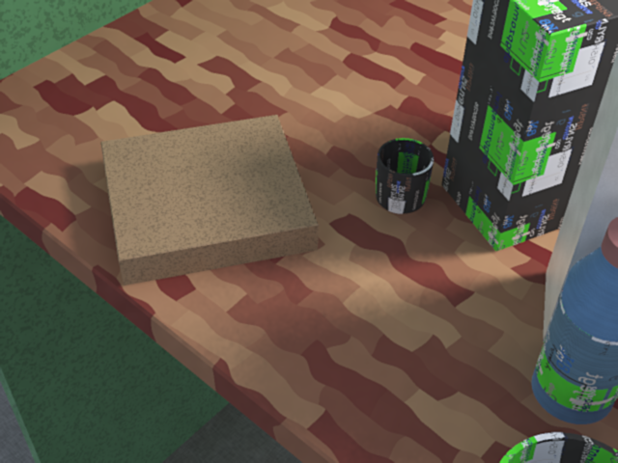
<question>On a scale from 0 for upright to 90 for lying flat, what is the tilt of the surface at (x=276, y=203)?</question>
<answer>90 degrees</answer>
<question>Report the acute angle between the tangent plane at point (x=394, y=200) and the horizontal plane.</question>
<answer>87 degrees</answer>
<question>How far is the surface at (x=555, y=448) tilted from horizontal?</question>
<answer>84 degrees</answer>
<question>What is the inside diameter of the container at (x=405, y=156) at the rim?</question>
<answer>1.5 inches</answer>
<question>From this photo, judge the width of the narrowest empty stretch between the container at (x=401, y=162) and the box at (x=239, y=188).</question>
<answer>2.2 inches</answer>
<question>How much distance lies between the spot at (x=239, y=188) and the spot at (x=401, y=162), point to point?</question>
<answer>5.1 inches</answer>
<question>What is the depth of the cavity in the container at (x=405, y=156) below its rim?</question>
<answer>1.5 inches</answer>
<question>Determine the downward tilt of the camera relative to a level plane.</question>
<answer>47 degrees</answer>
